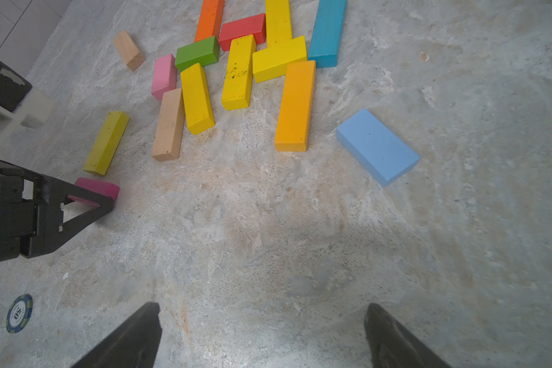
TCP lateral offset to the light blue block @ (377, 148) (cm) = right: 9
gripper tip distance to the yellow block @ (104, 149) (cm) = 31
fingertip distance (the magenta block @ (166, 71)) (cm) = 32
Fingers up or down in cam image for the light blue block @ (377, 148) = up
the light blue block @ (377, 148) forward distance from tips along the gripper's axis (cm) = 10
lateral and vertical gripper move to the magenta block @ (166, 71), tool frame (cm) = left: 14 and up: 10
